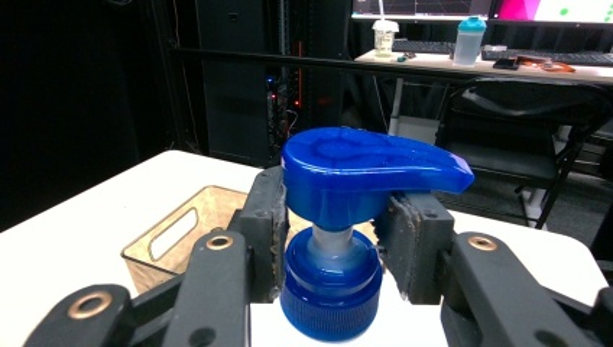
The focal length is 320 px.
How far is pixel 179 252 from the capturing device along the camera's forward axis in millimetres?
411

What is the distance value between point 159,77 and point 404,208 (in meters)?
1.58

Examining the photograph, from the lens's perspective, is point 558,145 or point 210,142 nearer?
point 558,145

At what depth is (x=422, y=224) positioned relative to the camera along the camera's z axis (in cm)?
7.2

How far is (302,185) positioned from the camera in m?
0.08

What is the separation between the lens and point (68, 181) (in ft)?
4.23

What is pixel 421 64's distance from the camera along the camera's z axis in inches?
44.52

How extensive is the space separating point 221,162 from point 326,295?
0.64m

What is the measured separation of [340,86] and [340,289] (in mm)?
1983

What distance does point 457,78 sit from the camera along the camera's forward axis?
3.270 feet

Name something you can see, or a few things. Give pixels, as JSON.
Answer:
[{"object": "basket", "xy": [174, 242]}]

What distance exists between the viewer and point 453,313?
69mm

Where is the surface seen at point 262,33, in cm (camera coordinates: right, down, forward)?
(-21.4, -68.3, 153.8)

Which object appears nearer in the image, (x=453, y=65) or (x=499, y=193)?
(x=453, y=65)

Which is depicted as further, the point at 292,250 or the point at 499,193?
the point at 499,193

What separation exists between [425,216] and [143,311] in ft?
0.21

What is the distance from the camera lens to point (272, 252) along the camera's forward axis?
76 millimetres

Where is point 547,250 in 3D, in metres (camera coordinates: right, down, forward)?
(0.341, 0.110, 0.440)
